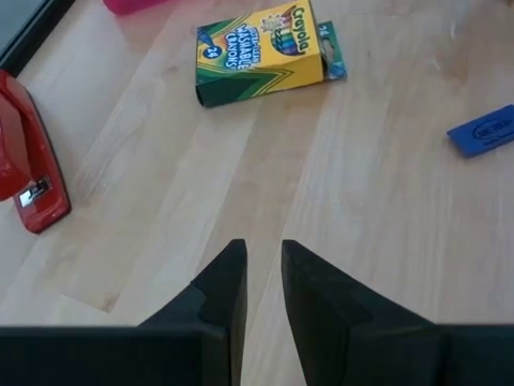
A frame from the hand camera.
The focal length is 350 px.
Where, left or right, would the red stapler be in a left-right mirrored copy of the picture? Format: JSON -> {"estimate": "right"}
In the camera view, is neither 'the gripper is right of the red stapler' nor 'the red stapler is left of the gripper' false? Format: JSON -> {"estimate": "yes"}
